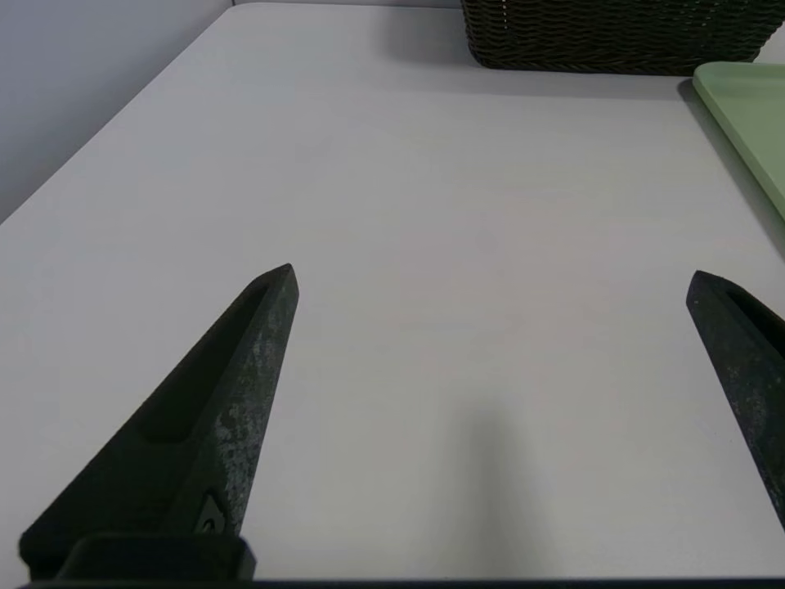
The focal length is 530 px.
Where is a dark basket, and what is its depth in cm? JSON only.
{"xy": [562, 35], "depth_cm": 40.9}
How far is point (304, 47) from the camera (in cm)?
46.7
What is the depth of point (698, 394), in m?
0.21
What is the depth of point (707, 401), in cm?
20.8
